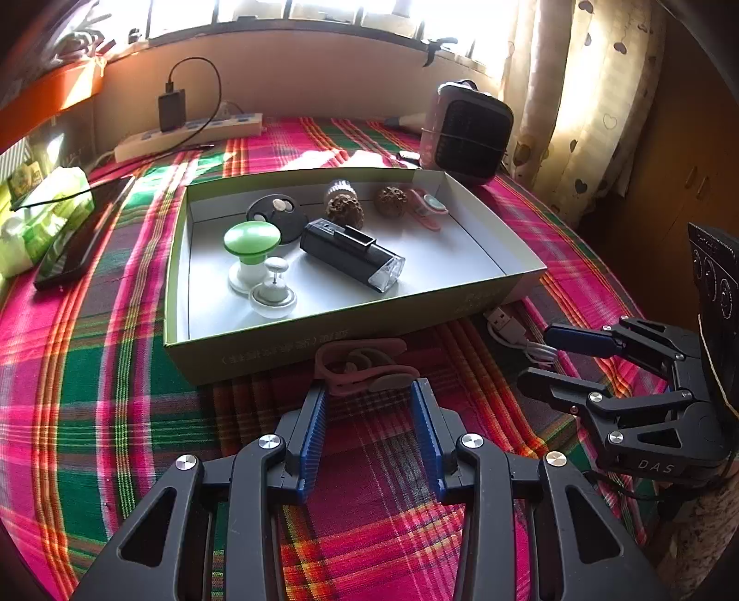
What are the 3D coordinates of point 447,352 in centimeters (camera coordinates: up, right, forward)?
(-2.2, 4.6, 16.3)

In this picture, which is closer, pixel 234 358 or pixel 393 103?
pixel 234 358

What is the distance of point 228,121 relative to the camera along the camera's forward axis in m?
0.323

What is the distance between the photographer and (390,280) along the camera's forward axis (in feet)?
0.567

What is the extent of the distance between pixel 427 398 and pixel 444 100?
1.091ft

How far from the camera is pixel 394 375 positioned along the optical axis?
0.130 m

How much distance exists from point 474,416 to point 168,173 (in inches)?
15.14

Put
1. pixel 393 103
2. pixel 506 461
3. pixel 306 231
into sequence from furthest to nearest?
pixel 393 103 → pixel 306 231 → pixel 506 461

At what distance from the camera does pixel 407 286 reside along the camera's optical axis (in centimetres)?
18.8

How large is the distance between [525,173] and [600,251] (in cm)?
61.2

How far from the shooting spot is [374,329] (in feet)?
0.467

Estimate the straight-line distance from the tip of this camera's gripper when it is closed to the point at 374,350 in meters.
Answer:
0.018

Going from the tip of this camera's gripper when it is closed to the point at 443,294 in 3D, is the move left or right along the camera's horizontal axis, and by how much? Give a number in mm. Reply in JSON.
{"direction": "right", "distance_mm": 39}

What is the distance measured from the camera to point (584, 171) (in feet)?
2.023

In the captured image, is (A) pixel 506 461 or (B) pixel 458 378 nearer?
(A) pixel 506 461

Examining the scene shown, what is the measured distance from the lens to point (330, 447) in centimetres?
11.6

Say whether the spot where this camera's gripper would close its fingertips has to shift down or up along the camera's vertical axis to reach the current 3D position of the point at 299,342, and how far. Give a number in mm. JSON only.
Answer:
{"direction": "up", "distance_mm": 22}

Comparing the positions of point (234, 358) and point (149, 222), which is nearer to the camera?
point (234, 358)

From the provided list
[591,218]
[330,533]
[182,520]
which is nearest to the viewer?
[182,520]

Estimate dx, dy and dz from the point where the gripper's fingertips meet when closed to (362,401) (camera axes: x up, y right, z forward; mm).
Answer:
(-8, -3, 3)

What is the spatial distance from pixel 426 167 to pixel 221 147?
0.281m

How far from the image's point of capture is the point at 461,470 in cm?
7.0

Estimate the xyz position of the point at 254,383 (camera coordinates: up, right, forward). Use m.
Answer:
(-0.033, -0.056, 0.128)

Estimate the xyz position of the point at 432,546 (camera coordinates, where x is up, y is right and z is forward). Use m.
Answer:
(-0.102, 0.028, 0.092)

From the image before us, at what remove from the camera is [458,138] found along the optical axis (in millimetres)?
292

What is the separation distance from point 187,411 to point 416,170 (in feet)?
0.863

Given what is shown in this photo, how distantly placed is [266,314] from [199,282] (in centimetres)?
6.0
